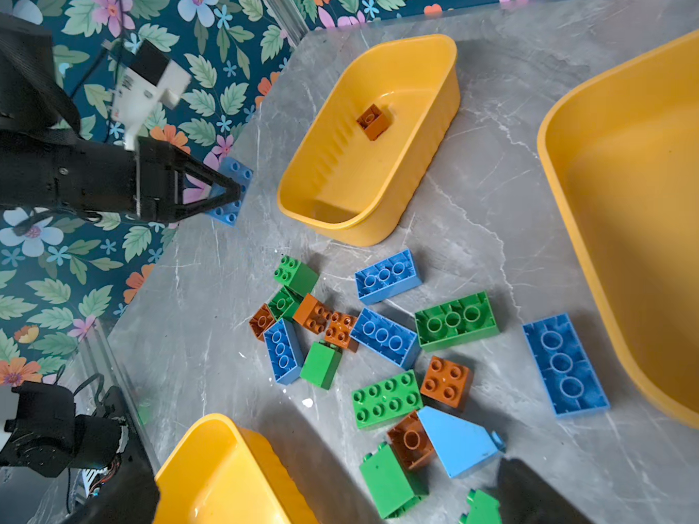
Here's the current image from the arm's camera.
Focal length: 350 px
Longest side of the stray green brick @ <387, 400> — how long? Reply in plain English.
2.3 in.
i need the depth for the stray green brick @ <387, 400>
Reply in plain English.
11.8 in.
